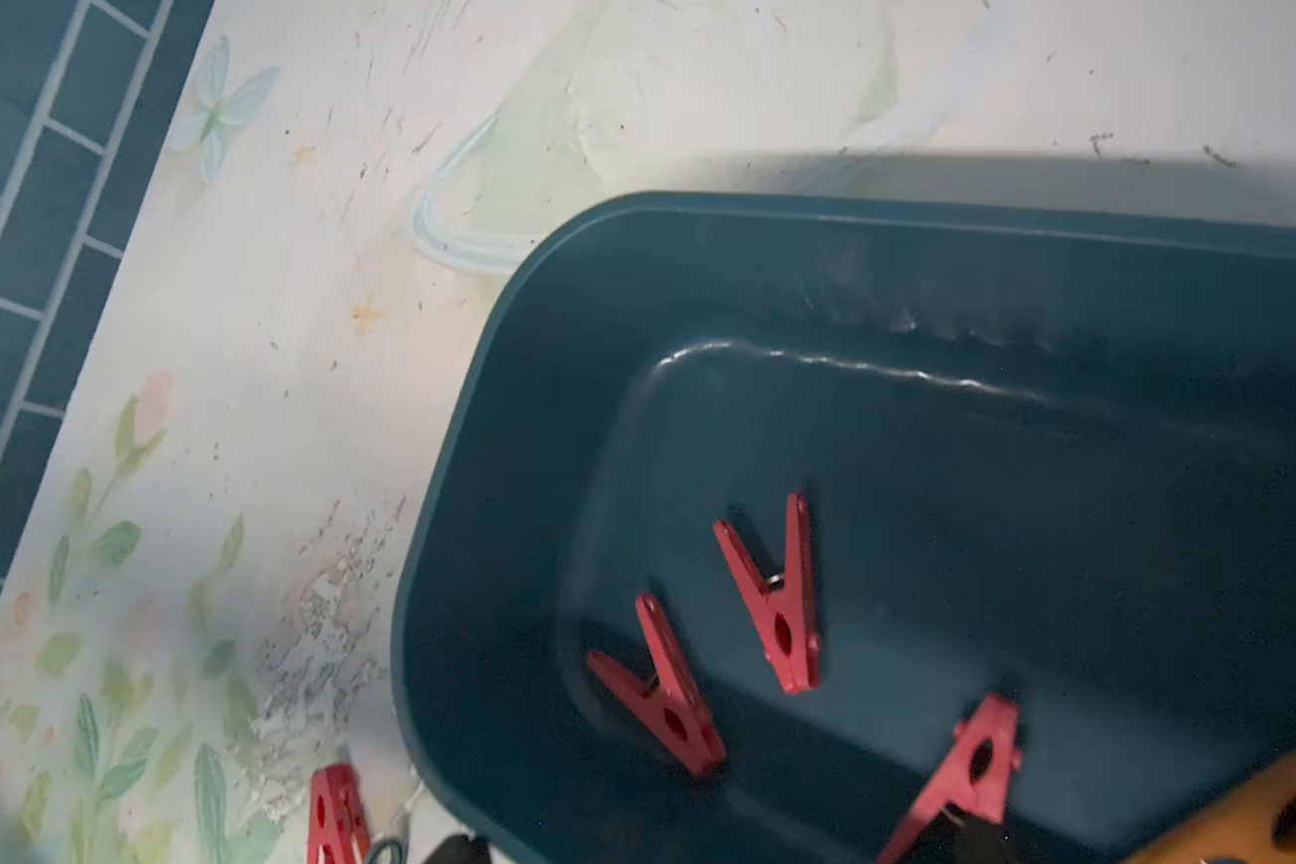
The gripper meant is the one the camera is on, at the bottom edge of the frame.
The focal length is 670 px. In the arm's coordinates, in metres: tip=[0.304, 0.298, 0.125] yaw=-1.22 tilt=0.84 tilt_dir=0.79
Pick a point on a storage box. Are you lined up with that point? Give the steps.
Storage box: pixel (1087, 271)
Spot straight below the gripper: (877, 767)
Gap right in the picture ≈ 0.063 m
Gap up in the picture ≈ 0.104 m
Picture right, in the arm's axes = (cos(yaw), sin(yaw)) = (cos(-1.22), sin(-1.22)) = (0.344, -0.939)
Picture up, in the arm's axes = (-sin(yaw), cos(yaw)) = (0.939, 0.344)
Move = gap right × picture right + gap up × picture up = 0.063 × (0.344, -0.939) + 0.104 × (0.939, 0.344) = (0.119, -0.023) m
Goal = tip + move = (0.304, 0.298) + (0.119, -0.023) = (0.423, 0.275) m
Length of the move = √(0.119² + (-0.023)²) = 0.121 m
Lined up (within 0.02 m)? 0.121 ≥ 0.02, so no
